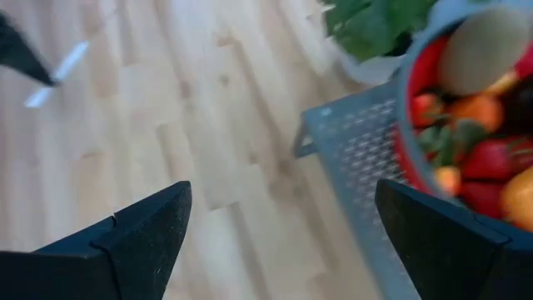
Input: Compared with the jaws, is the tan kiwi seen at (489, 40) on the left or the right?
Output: right
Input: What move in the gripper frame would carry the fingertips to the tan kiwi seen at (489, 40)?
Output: right by 0.156m, up by 0.061m, forward by 0.120m
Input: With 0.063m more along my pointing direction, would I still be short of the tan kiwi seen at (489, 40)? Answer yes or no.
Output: yes
